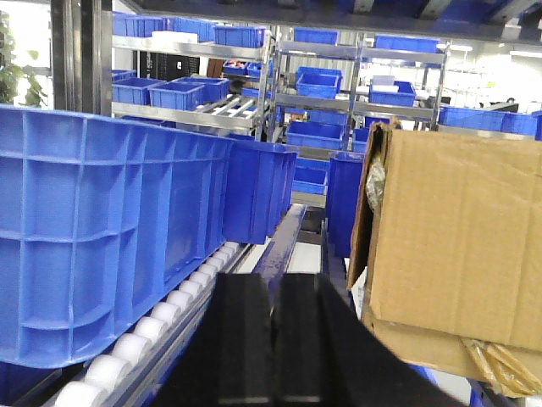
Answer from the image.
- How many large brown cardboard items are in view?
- One
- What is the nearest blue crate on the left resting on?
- A row of white rollers
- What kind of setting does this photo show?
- It shows a warehouse-like storage area with metal racks.
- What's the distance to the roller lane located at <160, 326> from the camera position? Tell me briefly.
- It's about 38.0 cm away.
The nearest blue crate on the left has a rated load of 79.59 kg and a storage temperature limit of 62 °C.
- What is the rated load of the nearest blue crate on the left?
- 79.59 kg
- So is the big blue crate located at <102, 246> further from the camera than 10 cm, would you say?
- yes
